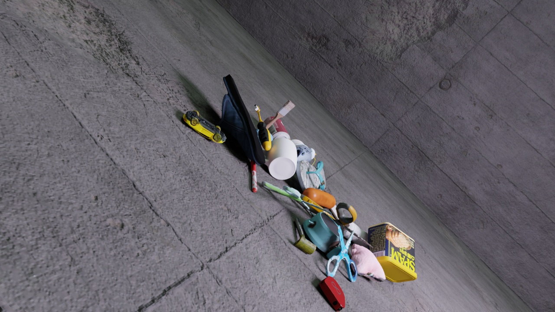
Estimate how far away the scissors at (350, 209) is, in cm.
92.6
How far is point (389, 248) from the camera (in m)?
0.977
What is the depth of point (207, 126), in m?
0.857
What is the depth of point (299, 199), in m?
0.864
